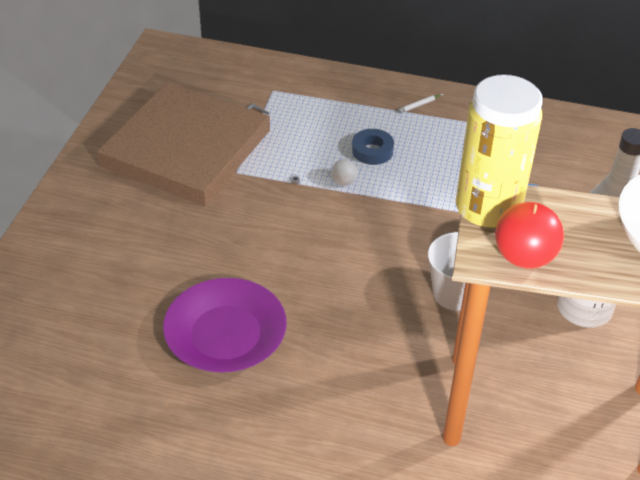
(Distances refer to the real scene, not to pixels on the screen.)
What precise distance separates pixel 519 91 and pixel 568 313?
477 mm

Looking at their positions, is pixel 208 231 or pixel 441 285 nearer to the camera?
pixel 441 285

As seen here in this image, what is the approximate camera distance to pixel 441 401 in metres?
1.327

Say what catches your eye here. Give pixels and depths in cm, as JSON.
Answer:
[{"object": "plate", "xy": [225, 325], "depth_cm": 140.3}, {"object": "jar", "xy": [498, 148], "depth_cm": 102.9}]

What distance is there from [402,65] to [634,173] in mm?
957

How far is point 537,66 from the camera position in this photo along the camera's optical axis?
6.756 feet

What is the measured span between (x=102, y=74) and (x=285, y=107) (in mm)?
1494

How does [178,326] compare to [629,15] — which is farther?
[629,15]

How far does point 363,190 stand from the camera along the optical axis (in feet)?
5.238

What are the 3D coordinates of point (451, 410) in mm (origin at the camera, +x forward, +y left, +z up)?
(1234, -154, -199)

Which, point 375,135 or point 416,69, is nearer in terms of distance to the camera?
point 375,135

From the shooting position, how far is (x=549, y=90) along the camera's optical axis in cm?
209.0

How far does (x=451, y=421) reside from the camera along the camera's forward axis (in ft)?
4.090

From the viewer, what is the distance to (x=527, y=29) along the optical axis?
6.588ft

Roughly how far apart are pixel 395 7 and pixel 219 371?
99.2 cm

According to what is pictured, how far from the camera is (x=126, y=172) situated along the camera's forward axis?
1.602 m

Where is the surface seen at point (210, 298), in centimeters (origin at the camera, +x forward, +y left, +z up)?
(142.8, 14.8, -7.9)

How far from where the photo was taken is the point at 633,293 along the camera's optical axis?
1051mm
